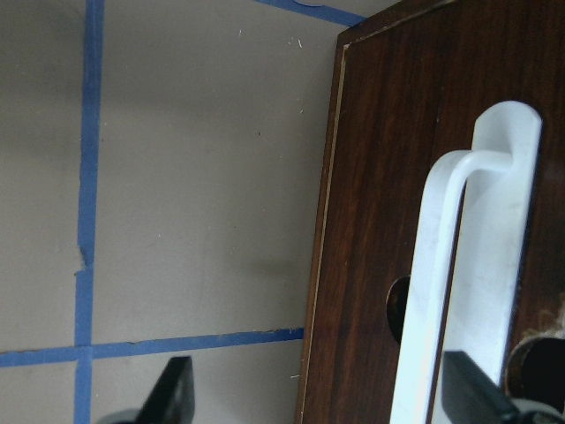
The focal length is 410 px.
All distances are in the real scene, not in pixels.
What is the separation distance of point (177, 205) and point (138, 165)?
0.118 ft

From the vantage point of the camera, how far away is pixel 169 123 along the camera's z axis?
0.266 metres

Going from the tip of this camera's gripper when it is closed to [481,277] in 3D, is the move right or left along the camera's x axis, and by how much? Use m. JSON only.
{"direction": "right", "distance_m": 0.069}

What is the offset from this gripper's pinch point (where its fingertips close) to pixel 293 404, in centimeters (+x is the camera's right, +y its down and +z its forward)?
(-0.6, 10.0, 17.6)

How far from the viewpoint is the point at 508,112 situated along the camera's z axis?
0.528ft

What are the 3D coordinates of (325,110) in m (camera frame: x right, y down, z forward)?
(0.028, -0.075, 0.309)

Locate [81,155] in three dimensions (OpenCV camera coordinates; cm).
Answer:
(-12.5, -3.3, 24.8)

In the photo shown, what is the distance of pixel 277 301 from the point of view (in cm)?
31.6

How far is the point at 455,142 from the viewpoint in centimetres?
19.5

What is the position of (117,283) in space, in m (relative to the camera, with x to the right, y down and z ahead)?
(-0.111, 0.049, 0.267)

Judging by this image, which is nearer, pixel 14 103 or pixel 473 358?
pixel 473 358

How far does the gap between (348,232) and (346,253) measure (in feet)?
0.046

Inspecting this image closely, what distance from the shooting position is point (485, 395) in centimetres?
11.5

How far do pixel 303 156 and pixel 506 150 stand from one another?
165 mm

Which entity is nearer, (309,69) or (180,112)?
(180,112)

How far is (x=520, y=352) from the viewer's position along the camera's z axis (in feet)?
0.519

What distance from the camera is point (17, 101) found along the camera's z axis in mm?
230

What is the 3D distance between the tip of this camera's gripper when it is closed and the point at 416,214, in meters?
0.100

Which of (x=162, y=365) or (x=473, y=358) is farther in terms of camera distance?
(x=162, y=365)

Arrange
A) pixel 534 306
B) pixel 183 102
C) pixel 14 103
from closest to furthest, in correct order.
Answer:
1. pixel 534 306
2. pixel 14 103
3. pixel 183 102

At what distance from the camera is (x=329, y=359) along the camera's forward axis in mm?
292

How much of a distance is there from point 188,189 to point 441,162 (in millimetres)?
174

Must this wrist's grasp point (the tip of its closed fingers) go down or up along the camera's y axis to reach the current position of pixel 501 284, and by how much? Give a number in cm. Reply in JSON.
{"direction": "up", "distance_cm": 3.1}

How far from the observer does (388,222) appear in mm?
238

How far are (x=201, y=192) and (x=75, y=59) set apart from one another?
0.357 ft

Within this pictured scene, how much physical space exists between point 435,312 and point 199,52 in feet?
0.699

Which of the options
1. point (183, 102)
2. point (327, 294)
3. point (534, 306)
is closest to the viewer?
point (534, 306)
